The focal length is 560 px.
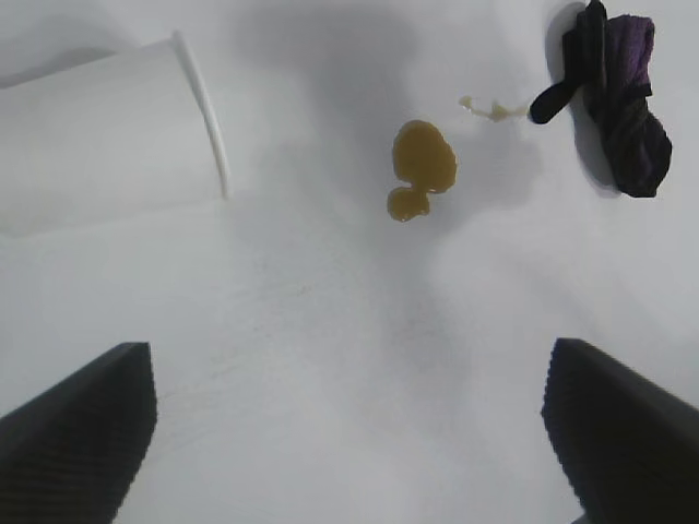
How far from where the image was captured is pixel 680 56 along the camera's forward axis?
0.419 meters

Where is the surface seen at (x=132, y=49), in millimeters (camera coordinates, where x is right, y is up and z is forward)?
(-98, 87, 249)

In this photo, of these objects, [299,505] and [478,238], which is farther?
[478,238]

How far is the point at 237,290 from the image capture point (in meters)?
0.271

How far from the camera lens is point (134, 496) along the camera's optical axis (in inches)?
9.81

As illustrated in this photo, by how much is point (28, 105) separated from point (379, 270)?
0.179 metres

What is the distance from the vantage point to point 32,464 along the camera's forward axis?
7.9 cm

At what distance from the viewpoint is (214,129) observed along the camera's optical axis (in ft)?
0.865

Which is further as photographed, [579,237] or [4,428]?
[579,237]

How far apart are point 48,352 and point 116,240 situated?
5.3 cm

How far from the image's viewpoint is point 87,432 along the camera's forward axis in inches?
3.74

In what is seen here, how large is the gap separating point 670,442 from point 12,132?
0.245 m

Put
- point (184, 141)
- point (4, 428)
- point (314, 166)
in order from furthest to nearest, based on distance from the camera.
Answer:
point (314, 166), point (184, 141), point (4, 428)

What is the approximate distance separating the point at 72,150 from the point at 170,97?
4.8cm

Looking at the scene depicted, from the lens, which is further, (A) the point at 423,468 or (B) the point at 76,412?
(A) the point at 423,468

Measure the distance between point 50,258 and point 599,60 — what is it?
0.315 meters

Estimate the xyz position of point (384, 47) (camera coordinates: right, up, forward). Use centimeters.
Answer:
(1.6, 10.9, 30.9)

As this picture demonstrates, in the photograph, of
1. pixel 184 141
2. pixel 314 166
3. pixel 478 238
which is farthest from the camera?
pixel 478 238

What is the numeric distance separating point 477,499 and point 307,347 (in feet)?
0.491

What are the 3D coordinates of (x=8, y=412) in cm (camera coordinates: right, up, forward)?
(-13.9, -6.6, 22.7)

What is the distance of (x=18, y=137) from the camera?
22.8 cm

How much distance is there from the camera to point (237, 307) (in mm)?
271

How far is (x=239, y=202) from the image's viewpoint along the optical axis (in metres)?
0.271
